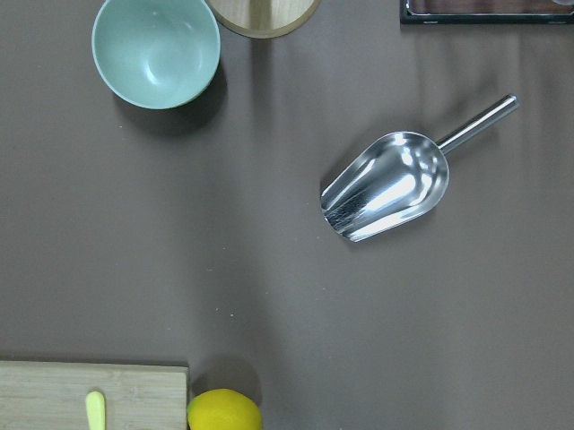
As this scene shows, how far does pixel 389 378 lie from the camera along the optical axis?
20.18 inches

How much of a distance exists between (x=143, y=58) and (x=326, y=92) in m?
0.21

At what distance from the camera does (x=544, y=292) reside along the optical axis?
503 mm

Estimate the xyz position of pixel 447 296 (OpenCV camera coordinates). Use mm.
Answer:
(194, 101, 505)

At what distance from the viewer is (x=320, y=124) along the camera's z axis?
491 mm

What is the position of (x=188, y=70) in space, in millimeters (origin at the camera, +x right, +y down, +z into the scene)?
(-115, -166, 479)

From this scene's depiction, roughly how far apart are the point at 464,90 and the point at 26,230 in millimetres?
550

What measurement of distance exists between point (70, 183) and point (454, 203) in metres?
0.46

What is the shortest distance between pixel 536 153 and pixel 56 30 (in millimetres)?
586

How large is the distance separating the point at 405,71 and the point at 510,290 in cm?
29.3

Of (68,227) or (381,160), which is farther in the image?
(68,227)

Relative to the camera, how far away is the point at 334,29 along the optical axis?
0.48 m

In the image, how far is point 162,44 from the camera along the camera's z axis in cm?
47.6

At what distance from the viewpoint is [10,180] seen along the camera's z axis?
0.50 meters

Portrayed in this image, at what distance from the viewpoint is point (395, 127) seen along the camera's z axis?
490 millimetres

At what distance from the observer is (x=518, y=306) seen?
1.656 ft

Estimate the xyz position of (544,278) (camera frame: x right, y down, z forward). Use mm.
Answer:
(311, 78, 502)

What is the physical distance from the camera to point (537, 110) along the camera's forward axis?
487mm

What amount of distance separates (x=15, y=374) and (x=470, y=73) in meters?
0.65

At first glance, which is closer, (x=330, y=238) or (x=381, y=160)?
(x=381, y=160)
